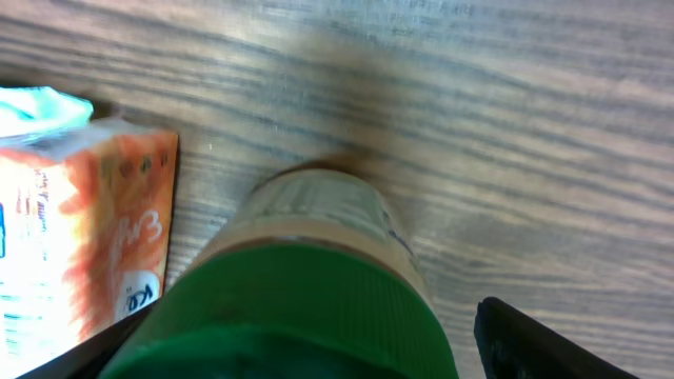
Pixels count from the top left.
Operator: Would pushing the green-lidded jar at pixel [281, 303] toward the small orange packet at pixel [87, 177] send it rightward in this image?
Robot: no
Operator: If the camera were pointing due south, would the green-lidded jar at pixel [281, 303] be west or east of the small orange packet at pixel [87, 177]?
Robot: west
